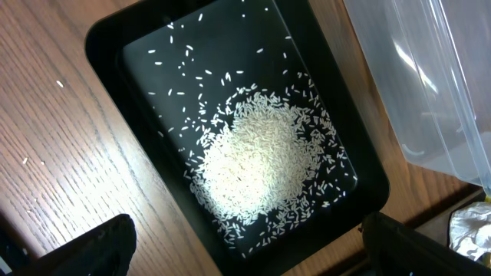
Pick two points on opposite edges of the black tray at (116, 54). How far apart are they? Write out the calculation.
Actual size ≈ 19.4 cm
Opposite edges: (156, 168), (333, 58)
Size in pixels = √((333 - 156)² + (168 - 58)²) = 208 px
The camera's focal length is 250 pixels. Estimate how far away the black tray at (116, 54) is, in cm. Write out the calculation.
Depth = focal length × actual size / size in pixels = 250 × 19.4 / 208 = 23.3 cm
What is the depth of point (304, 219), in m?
0.276
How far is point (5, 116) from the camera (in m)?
0.218
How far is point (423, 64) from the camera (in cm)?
20.9
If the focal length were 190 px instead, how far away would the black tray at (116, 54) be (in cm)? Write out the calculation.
Depth = focal length × actual size / size in pixels = 190 × 19.4 / 208 = 17.7 cm
